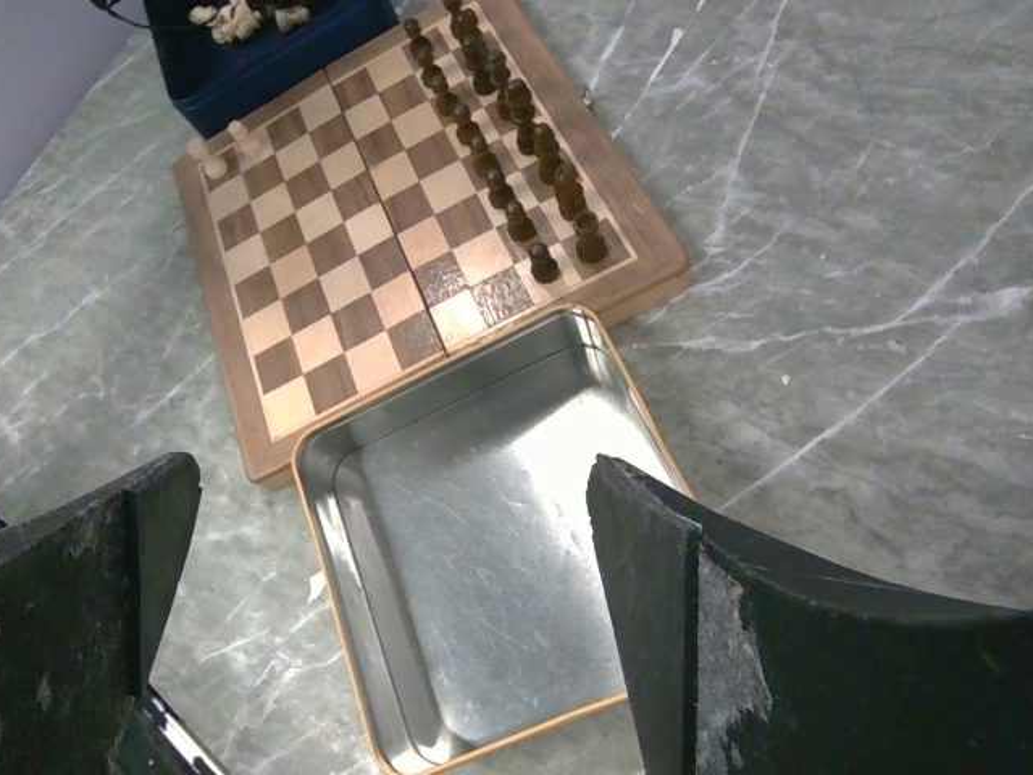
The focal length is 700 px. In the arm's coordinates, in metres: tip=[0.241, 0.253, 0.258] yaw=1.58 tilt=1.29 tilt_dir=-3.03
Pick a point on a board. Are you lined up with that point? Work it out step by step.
Board: at (363, 265)
Where the gripper would land, going straight down: (566, 598)
Offset right in the image ≈ -0.110 m
Offset up in the image ≈ 0.208 m
Image right, in the arm's axes = (cos(yaw), sin(yaw)) = (cos(1.58), sin(1.58)) = (-0.009, 1.000)
Image up, in the arm's axes = (-sin(yaw), cos(yaw)) = (-1.000, -0.009)
Move = offset right · image right + offset up · image up = -0.110 · (-0.009, 1.000) + 0.208 · (-1.000, -0.009) = (-0.207, -0.112) m
Target = tip + move = (0.241, 0.253) + (-0.207, -0.112) = (0.034, 0.141) m
Distance to move = √((-0.207)² + (-0.112)²) = 0.235 m
Lined up (within 0.02 m)? 0.235 ≥ 0.02, so no
